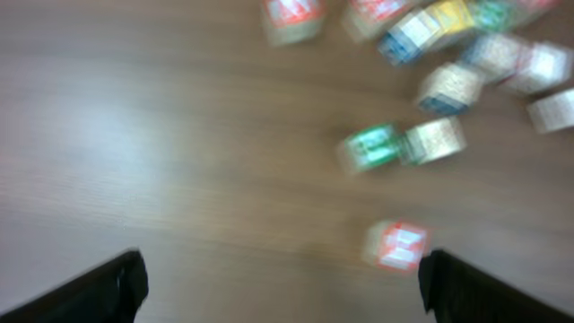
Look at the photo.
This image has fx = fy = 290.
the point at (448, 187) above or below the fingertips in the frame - above
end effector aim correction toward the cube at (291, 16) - 0.4 cm to the right; 7.5 cm up
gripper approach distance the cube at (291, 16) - 22.0 cm
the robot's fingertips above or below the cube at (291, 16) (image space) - below
